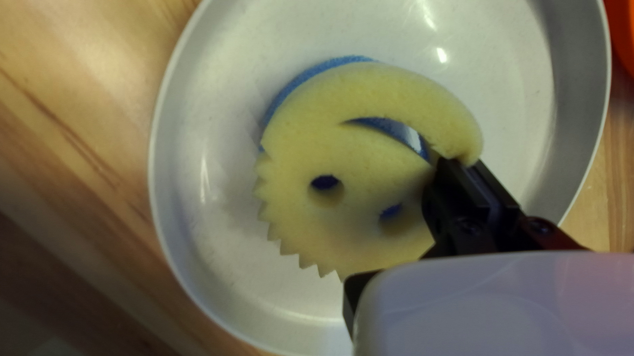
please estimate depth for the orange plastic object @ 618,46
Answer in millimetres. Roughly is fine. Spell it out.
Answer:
Two hundred three millimetres.
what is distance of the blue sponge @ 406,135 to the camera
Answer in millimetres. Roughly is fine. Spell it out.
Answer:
One hundred forty-nine millimetres.
